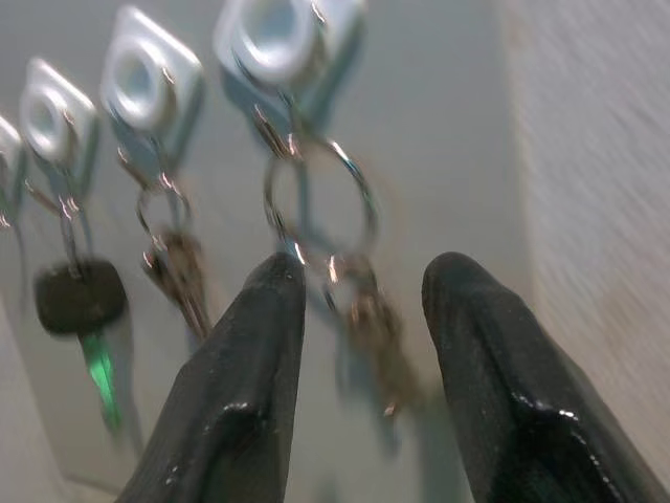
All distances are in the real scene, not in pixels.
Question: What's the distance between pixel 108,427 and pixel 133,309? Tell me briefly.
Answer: Around 78 millimetres, point to point.

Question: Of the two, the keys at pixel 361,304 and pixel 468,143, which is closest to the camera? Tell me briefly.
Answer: pixel 468,143

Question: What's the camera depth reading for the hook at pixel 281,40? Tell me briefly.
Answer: Around 123 millimetres.

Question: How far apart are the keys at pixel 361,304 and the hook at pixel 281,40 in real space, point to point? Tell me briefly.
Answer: Best guess: 82 millimetres.

